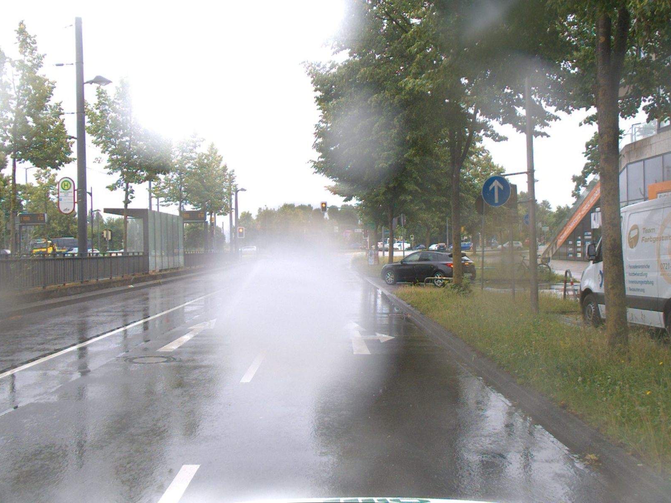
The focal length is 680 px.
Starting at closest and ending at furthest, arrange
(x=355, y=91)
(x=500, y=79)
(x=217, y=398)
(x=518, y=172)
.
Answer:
(x=217, y=398) < (x=500, y=79) < (x=518, y=172) < (x=355, y=91)

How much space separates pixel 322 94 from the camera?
18.4m

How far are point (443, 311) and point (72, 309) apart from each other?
9.91 m

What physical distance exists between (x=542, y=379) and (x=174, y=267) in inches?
1132

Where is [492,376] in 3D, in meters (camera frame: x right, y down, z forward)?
(1.95, 1.48, 8.39)

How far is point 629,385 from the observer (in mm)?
6419

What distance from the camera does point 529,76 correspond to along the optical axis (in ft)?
35.7

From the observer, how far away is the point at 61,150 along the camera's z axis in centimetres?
1841

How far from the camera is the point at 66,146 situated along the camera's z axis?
18.4 m

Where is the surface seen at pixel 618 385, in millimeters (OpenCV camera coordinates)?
(2691, 1211, 6420)

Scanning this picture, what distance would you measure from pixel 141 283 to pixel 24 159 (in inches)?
361

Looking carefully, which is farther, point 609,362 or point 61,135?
point 61,135

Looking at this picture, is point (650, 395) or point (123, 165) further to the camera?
point (123, 165)

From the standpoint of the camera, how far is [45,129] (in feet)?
60.4

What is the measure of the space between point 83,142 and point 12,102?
13.3ft

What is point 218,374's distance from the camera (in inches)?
340

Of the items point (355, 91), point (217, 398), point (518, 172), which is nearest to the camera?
point (217, 398)

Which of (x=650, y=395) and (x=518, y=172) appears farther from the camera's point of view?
(x=518, y=172)

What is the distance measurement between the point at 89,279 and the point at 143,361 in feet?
44.6

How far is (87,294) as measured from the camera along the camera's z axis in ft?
69.7

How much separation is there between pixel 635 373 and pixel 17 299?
14225 mm

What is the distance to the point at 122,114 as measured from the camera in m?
26.7

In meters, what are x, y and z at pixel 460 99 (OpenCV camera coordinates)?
(2.84, -3.29, 15.37)
